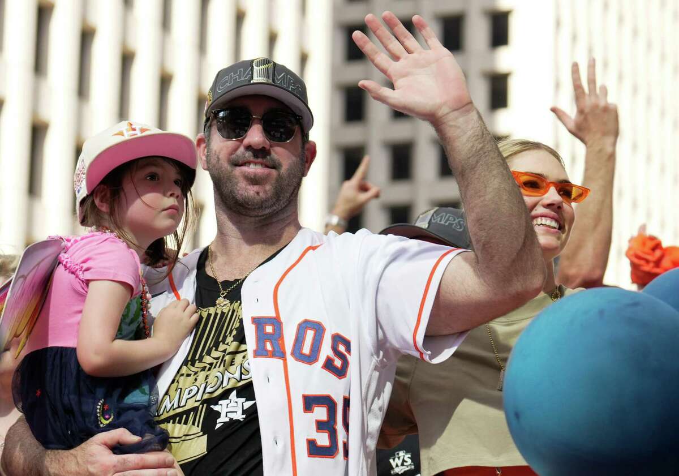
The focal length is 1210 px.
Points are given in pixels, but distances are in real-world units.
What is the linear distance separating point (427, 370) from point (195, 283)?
0.91 meters

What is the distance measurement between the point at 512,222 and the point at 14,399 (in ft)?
5.97

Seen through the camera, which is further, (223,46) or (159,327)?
(223,46)

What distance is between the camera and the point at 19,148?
24203mm

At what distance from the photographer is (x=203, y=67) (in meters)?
32.0

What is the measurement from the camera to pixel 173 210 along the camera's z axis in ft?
14.4

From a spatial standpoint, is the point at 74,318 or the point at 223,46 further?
the point at 223,46

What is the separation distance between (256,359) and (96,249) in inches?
26.0

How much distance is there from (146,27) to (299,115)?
2572 centimetres

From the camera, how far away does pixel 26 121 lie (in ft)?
80.6

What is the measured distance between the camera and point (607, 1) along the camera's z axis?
53781mm

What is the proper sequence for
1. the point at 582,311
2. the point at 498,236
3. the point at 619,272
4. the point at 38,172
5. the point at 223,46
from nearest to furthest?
the point at 582,311
the point at 498,236
the point at 38,172
the point at 223,46
the point at 619,272

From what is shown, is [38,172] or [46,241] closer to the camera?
[46,241]

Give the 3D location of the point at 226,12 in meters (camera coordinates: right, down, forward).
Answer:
(-3.08, -6.14, 33.03)

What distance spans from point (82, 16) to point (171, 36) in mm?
4119

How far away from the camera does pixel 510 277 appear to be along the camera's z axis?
366cm

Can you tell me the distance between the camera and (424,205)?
158 feet

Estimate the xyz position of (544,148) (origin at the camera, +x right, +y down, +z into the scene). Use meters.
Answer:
(0.82, -0.36, 4.83)

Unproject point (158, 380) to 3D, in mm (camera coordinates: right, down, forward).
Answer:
(-613, 480, 4094)

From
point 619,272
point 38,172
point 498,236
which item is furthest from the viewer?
point 619,272

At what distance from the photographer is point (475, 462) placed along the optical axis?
4082 millimetres

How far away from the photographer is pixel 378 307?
4.03m

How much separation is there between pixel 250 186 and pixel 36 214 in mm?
20911
